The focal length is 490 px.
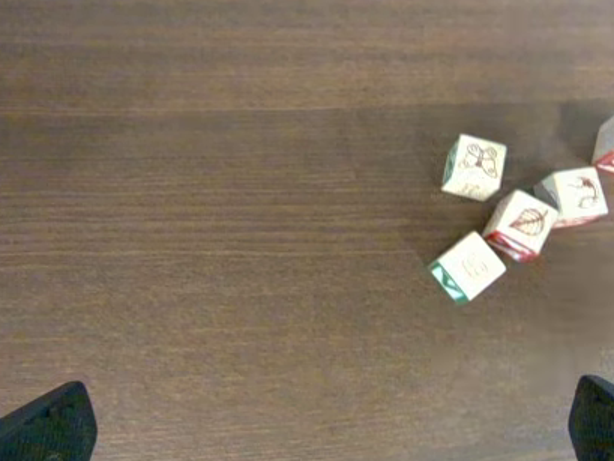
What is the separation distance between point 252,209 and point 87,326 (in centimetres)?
12.6

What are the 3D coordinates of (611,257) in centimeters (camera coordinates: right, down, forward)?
(20.5, 1.8, 31.5)

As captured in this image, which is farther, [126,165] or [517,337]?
[126,165]

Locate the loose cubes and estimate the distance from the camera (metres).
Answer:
(514, 221), 0.290 metres

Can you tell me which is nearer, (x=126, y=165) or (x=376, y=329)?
(x=376, y=329)

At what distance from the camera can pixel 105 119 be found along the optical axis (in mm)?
346

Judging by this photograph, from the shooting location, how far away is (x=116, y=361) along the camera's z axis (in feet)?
1.004

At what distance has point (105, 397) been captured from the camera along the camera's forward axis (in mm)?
301

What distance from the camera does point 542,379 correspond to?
29.7cm

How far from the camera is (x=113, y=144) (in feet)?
1.120

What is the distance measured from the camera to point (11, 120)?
0.347 meters

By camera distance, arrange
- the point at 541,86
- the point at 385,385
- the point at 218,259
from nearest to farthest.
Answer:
1. the point at 385,385
2. the point at 218,259
3. the point at 541,86

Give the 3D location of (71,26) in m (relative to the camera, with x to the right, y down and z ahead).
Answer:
(-0.171, -0.149, 0.365)

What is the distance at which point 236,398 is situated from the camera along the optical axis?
11.77 inches

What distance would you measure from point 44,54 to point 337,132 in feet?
0.715

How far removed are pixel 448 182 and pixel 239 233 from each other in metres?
0.140

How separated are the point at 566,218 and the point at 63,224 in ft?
1.058

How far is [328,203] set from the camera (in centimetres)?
32.8
